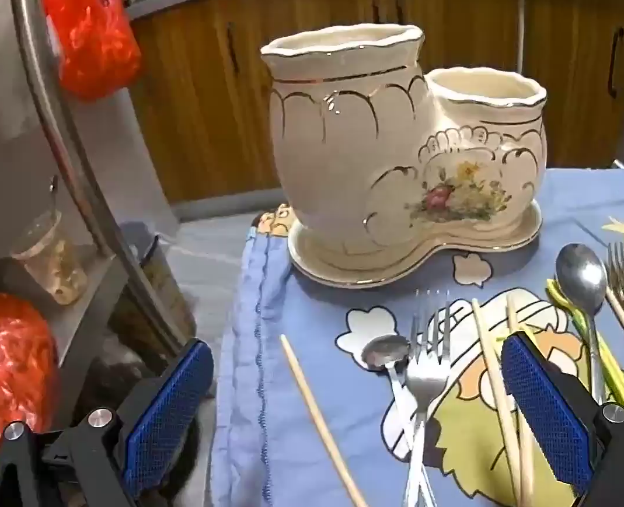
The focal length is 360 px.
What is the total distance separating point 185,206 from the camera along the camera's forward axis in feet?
4.074

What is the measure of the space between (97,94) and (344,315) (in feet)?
2.701

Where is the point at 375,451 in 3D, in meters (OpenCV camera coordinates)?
(0.028, 0.095, 0.152)

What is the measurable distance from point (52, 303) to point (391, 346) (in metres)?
0.377

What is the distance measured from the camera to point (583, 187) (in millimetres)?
267

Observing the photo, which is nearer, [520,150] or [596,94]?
[520,150]

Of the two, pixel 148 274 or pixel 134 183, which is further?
pixel 134 183

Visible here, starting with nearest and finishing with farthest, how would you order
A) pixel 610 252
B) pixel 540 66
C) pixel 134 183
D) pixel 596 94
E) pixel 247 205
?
1. pixel 610 252
2. pixel 596 94
3. pixel 540 66
4. pixel 134 183
5. pixel 247 205

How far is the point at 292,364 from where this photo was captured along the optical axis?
0.193 meters

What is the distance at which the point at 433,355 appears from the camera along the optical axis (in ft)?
0.610

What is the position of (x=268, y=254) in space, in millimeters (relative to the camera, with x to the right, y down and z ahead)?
(-32, 1, 266)

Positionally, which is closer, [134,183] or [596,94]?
[596,94]

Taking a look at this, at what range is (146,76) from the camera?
911 mm

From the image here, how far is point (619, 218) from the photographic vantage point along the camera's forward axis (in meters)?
0.227

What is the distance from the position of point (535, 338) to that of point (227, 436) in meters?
0.181

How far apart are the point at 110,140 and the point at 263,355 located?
94.3 cm

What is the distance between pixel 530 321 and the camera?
0.187 metres

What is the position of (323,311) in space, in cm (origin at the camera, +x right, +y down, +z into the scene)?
(0.7, 3.6, 22.3)

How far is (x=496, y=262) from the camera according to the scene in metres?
0.228

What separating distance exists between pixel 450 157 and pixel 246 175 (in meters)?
1.037

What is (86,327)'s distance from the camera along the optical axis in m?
0.323

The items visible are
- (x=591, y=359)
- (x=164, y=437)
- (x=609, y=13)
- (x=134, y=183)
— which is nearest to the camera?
(x=164, y=437)

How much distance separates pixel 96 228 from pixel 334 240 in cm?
31.7
